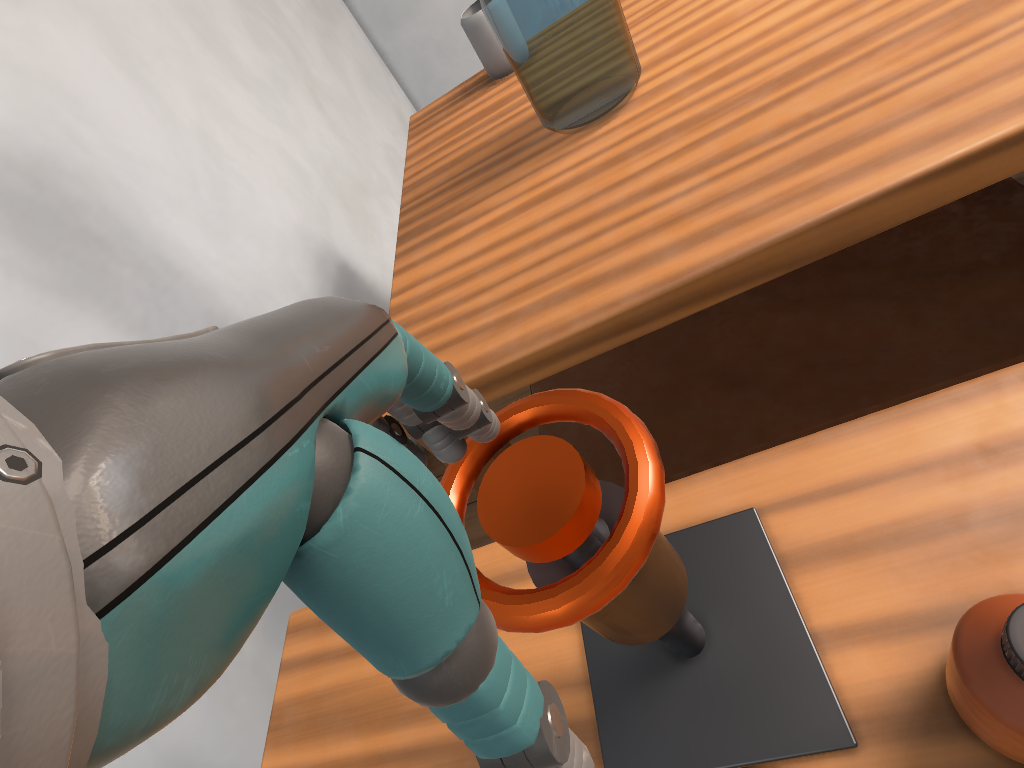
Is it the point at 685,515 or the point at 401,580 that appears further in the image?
the point at 685,515

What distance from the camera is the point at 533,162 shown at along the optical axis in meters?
0.956

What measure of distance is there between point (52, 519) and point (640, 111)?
3.194 ft

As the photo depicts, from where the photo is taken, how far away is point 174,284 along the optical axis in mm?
1115

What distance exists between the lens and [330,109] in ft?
7.021

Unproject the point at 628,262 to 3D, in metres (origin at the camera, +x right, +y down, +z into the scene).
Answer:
(0.144, -0.151, 0.680)

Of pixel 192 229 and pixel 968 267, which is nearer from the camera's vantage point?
pixel 968 267

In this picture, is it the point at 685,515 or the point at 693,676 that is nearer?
the point at 693,676

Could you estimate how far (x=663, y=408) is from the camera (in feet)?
3.565

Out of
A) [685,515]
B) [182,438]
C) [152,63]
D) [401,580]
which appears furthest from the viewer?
[152,63]

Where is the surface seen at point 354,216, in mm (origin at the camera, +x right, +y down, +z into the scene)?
(-564, -599, 1962)

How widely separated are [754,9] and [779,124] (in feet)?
1.129

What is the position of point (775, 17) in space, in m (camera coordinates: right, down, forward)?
(0.403, -0.561, 0.839)

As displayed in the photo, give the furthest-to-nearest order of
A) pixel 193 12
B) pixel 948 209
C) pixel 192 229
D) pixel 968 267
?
1. pixel 193 12
2. pixel 192 229
3. pixel 948 209
4. pixel 968 267

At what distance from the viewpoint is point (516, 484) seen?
0.782 feet

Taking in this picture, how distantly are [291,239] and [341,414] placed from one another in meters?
1.625

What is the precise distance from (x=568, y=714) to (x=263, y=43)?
2203mm

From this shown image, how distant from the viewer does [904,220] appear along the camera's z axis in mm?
581

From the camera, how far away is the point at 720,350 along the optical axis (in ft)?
3.606

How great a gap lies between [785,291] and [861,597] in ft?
2.845

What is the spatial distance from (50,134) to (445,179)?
2.343ft

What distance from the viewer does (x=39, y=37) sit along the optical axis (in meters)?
1.058

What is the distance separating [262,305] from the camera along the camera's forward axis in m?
1.331
